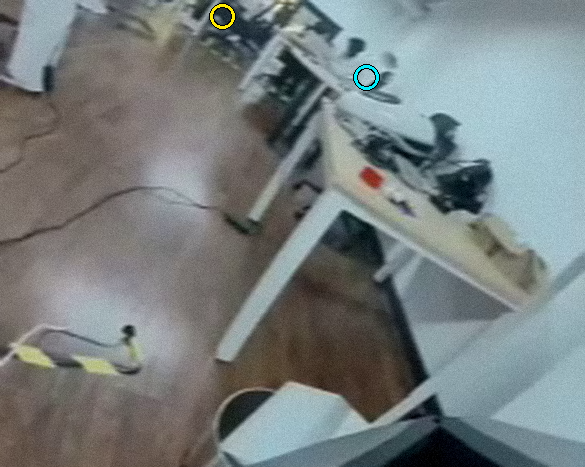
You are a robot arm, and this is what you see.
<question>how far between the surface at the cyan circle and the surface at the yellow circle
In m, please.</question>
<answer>That's roughly 2.12 m.</answer>
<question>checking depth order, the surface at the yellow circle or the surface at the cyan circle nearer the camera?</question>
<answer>It's the surface at the cyan circle.</answer>
